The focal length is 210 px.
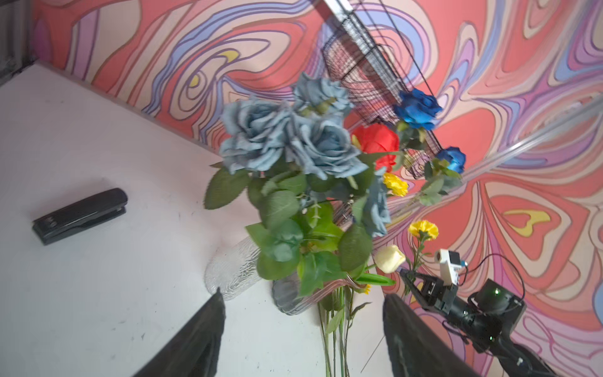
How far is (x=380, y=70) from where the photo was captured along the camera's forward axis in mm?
491

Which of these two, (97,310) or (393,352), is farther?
(97,310)

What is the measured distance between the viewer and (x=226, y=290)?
1.268 feet

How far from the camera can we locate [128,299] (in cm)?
32.2

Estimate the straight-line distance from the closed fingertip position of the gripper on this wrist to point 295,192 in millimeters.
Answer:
134

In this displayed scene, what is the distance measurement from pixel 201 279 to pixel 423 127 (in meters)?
0.48

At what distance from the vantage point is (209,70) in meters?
0.49

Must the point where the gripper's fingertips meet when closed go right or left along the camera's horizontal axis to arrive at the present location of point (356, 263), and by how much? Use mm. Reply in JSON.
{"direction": "right", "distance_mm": 58}

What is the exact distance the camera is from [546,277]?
0.61 m

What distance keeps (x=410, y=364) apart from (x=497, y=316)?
22.24 inches

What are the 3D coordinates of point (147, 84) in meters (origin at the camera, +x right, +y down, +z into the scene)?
(-0.358, -0.218, 0.486)

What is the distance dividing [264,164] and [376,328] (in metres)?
0.74

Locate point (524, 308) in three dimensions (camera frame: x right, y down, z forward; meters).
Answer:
(0.451, 0.236, 0.428)

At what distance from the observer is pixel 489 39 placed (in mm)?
522

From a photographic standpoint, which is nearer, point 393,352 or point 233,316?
point 393,352

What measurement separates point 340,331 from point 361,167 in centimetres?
54.8

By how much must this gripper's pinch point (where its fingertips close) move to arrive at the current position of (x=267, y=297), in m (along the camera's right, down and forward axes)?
(-0.082, 0.191, 0.391)

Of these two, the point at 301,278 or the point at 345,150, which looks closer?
the point at 345,150

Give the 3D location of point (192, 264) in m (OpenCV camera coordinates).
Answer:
(-0.216, 0.143, 0.411)

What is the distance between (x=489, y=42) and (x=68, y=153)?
0.93 m

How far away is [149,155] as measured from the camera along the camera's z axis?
1.520ft

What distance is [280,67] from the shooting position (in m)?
0.50

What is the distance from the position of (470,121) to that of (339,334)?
2.436 feet

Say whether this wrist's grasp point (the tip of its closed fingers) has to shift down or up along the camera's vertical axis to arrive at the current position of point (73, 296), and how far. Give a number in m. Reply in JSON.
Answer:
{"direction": "down", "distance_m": 0.091}

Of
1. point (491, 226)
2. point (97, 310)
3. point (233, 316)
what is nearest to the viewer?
point (97, 310)

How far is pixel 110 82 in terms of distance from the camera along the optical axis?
0.47 metres

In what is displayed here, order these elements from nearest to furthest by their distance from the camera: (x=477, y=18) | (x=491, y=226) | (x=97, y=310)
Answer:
(x=97, y=310) → (x=477, y=18) → (x=491, y=226)
